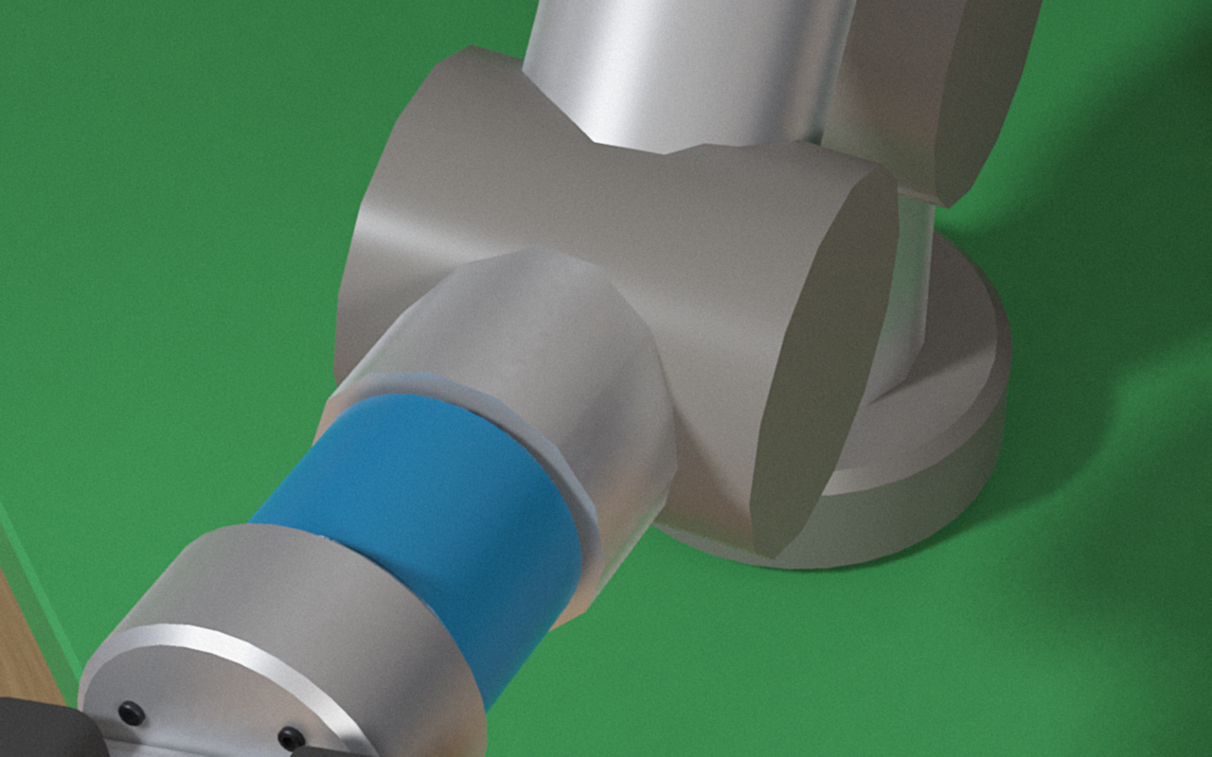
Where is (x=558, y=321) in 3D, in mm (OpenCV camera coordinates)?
(-9, -11, 787)

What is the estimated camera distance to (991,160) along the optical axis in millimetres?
1141

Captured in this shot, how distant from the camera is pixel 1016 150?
3.753 ft

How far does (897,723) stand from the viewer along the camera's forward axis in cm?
100.5

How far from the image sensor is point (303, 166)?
1140 mm

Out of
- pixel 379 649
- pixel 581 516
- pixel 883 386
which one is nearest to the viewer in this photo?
pixel 379 649

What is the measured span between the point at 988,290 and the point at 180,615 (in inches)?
15.01

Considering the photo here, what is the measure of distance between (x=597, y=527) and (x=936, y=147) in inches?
7.40

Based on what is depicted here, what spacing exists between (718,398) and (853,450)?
0.229m

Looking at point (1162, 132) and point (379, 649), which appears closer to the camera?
point (379, 649)

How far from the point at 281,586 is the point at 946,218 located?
43.4 centimetres

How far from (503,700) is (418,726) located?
285 millimetres

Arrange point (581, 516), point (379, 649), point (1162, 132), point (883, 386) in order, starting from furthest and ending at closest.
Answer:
point (1162, 132) > point (883, 386) > point (581, 516) > point (379, 649)

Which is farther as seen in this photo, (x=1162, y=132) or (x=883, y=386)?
(x=1162, y=132)

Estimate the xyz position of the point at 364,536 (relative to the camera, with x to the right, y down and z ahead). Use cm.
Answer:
(-4.3, 2.8, 74.4)

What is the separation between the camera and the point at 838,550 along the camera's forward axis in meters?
1.030

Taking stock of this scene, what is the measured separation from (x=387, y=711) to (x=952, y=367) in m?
0.347

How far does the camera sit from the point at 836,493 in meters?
1.014

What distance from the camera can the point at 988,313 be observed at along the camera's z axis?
41.39 inches

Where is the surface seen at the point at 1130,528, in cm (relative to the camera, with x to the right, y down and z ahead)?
(13.2, 3.8, 104.8)

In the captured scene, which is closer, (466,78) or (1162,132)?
(466,78)

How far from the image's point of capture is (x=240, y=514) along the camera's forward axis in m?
1.051

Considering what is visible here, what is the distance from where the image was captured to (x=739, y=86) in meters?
0.816
